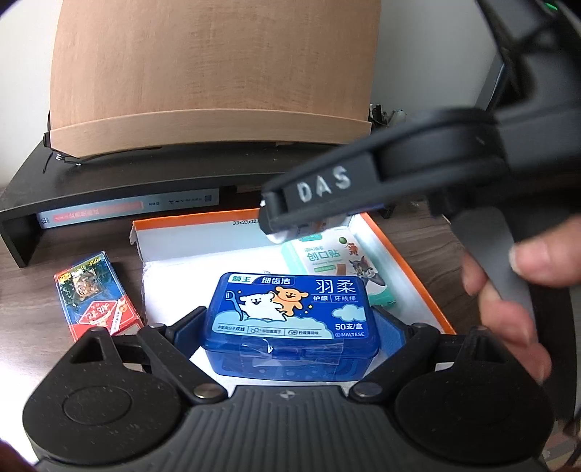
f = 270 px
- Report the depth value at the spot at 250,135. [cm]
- 26.7 cm
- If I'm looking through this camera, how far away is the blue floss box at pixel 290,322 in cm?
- 12.2 cm
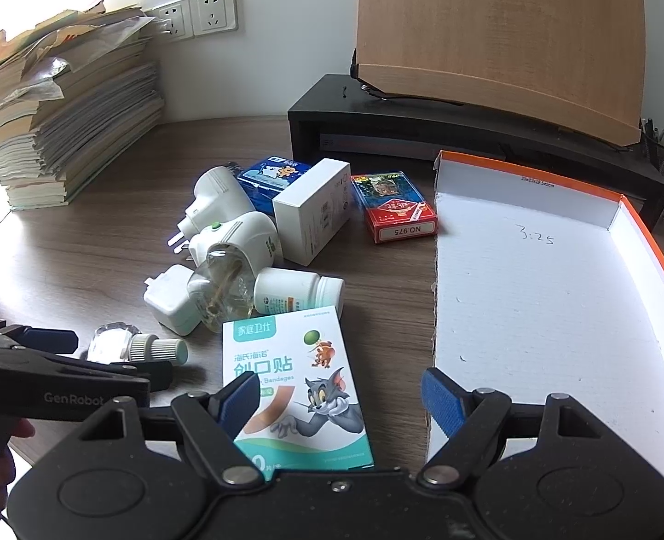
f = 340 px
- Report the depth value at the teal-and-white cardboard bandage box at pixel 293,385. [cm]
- 16.7 cm
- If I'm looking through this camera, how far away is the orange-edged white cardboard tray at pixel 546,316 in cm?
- 22.5 cm
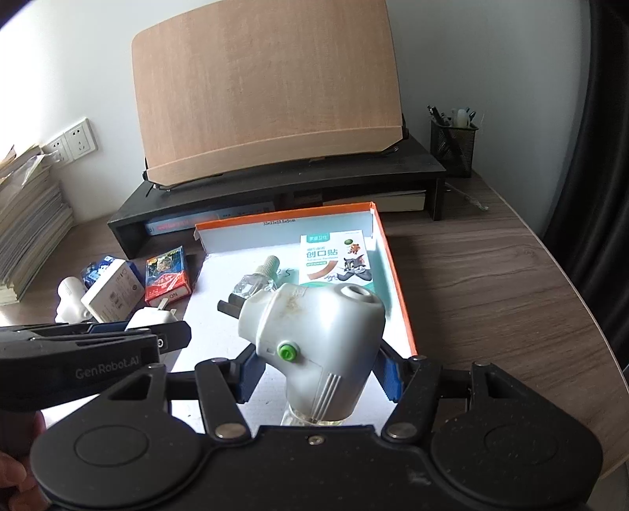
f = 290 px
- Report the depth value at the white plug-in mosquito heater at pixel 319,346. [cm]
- 10.7 cm
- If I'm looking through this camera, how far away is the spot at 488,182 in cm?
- 55.8 cm
